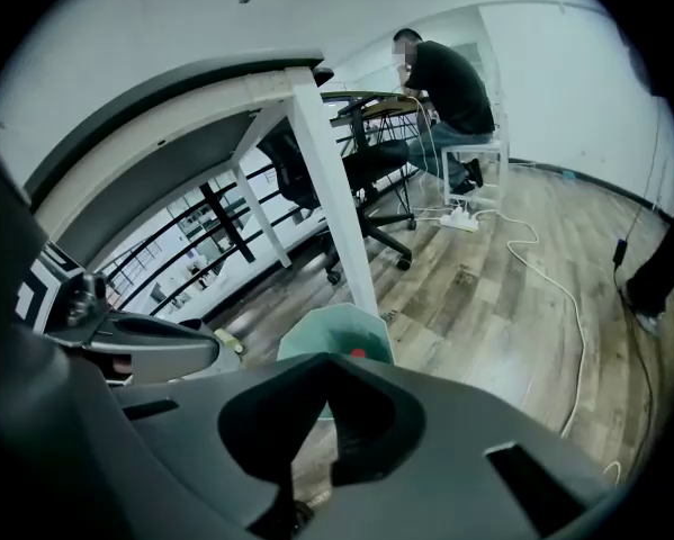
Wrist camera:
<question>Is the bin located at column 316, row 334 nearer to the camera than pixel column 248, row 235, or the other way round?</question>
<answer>the bin located at column 316, row 334</answer>
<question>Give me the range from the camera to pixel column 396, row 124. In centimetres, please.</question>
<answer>155.8cm</answer>
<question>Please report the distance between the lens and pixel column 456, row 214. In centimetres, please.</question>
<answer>85.0cm</answer>
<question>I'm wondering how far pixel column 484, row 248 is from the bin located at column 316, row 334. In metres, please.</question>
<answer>0.861m</answer>
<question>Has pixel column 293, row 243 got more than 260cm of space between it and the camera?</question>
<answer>nope</answer>
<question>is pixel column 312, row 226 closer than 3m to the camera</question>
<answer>yep</answer>
